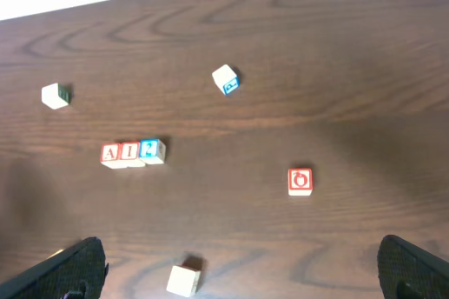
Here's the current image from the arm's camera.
How close are the fingertips to the block at x=225, y=77, distance-wise?
a: 80.0 centimeters
b: 164.1 centimeters
c: 39.0 centimeters
d: 336.5 centimeters
-> c
